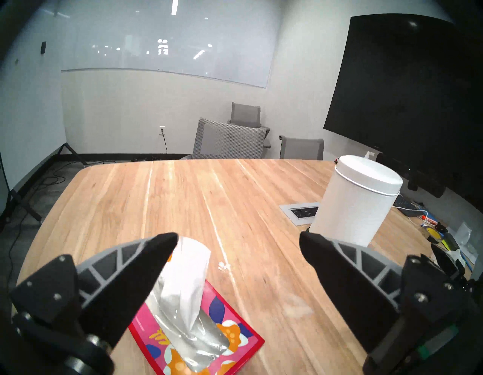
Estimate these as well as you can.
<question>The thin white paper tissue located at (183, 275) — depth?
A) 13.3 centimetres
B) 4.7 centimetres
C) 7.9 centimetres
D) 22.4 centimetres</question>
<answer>D) 22.4 centimetres</answer>
